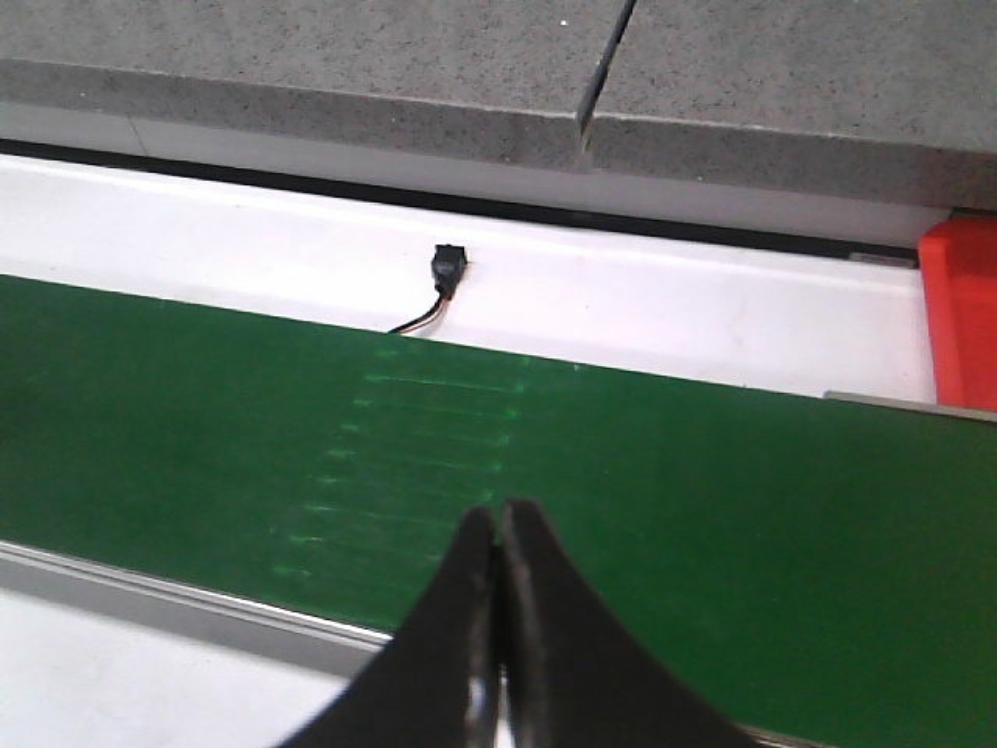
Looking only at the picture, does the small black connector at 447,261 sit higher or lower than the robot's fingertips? In the picture, the small black connector at 447,261 appears higher than the robot's fingertips.
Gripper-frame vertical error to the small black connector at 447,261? It's 47 mm down in the gripper's frame.
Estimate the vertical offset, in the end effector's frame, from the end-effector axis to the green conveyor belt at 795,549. Shift 106 mm down.
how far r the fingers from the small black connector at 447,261 Something like 400 mm.
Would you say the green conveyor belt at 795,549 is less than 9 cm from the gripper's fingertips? no
